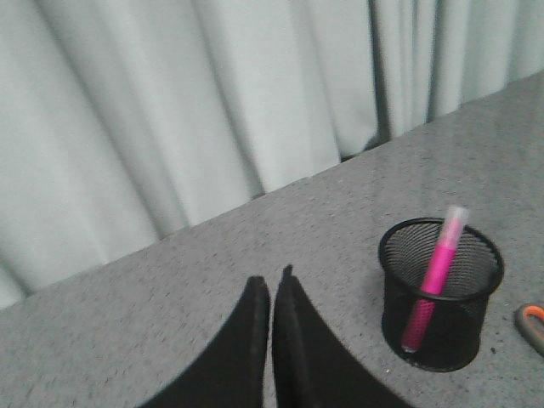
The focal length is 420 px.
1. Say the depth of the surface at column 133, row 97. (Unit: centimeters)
around 44.0 cm
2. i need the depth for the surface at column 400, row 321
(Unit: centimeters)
around 33.4 cm
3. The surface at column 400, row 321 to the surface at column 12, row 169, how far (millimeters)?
around 393 mm
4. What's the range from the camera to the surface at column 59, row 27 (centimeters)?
around 39.4 cm
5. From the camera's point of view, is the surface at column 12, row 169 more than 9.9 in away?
yes
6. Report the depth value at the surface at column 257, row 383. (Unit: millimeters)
around 66 mm
